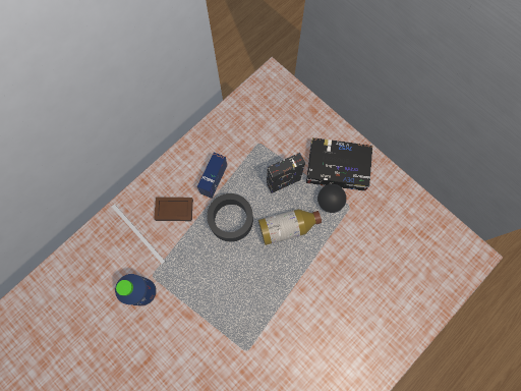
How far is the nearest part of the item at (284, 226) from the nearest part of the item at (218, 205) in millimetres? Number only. 12
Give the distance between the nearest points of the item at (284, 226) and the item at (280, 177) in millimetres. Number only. 60
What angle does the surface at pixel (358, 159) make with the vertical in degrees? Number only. 90
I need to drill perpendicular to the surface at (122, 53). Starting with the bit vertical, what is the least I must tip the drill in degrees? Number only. 90
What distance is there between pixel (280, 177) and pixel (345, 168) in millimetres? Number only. 171
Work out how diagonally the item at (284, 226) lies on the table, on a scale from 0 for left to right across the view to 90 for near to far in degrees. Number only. 15
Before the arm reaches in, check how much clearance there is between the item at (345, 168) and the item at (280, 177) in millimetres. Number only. 14
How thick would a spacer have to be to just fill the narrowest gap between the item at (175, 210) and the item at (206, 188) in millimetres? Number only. 21
